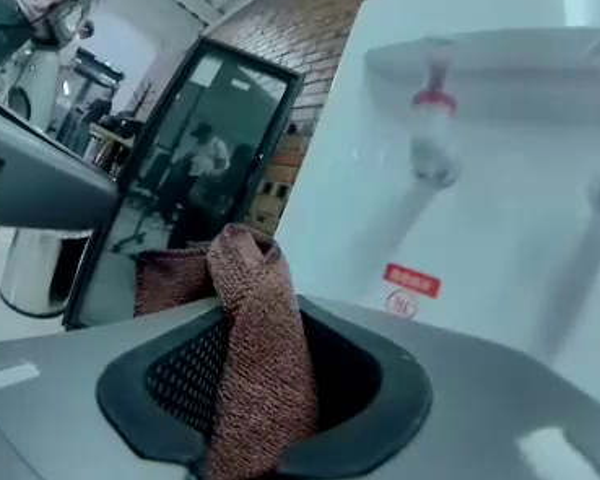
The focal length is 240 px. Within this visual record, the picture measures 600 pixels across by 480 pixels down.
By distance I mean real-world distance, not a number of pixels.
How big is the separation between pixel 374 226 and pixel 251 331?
117 mm

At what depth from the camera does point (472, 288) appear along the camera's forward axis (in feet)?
0.42

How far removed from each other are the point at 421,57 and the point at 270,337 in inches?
8.11

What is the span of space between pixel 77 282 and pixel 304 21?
1.48 m

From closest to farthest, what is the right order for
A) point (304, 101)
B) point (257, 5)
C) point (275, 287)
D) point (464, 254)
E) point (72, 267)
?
point (275, 287), point (464, 254), point (72, 267), point (304, 101), point (257, 5)

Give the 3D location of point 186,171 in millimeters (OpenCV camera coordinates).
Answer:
(-315, -180, 613)

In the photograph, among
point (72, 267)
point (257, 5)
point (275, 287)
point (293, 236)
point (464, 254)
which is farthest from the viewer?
point (257, 5)

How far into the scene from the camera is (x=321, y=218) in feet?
0.57

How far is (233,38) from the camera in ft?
4.98

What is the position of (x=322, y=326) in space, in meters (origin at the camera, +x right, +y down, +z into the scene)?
(0.008, 0.029, 0.084)

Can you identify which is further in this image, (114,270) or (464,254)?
(114,270)

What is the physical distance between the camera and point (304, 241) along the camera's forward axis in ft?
0.56

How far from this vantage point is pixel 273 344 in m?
0.08

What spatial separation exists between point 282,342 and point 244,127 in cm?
67.4

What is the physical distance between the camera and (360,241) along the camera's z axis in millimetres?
172

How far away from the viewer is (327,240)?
176mm

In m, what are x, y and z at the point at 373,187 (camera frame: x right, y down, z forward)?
(0.054, -0.036, 0.174)

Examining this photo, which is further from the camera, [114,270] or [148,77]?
[148,77]

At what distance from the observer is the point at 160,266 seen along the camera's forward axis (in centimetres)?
12.8

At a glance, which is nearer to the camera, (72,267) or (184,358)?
(184,358)

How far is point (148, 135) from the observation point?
1.861 ft

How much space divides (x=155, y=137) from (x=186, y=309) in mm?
678
